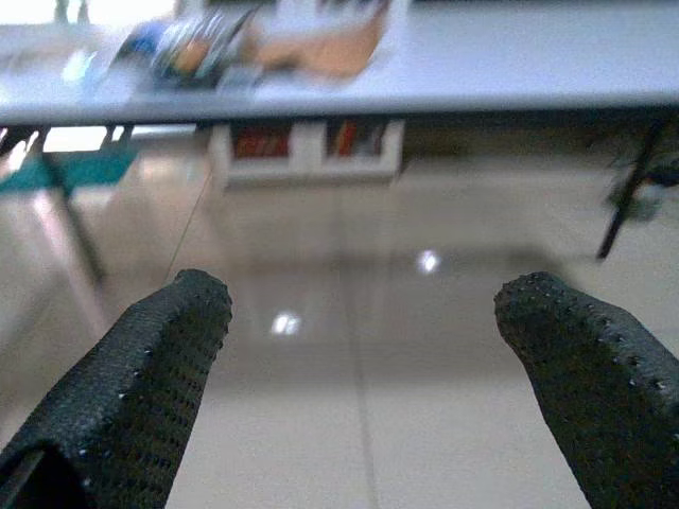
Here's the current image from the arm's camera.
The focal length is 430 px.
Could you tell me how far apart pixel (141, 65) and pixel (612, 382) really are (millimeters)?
They're about 458 mm apart.
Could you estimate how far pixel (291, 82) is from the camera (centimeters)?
Estimated at 43.4 cm.
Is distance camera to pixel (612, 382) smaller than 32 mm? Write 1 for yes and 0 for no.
0
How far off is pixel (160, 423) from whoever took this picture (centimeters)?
I'd say 6.7 cm.
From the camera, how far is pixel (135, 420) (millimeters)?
Estimated at 60 mm.
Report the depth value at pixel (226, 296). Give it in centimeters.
Estimated at 10.2 cm.
